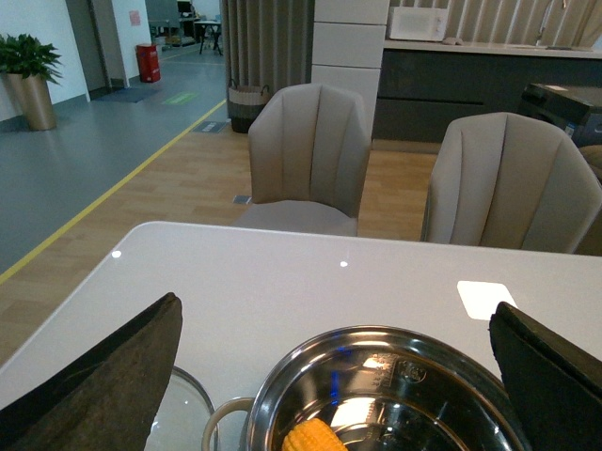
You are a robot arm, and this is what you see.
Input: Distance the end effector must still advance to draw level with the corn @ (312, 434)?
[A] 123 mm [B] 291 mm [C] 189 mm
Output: A
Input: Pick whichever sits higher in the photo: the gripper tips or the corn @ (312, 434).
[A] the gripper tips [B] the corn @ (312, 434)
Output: A
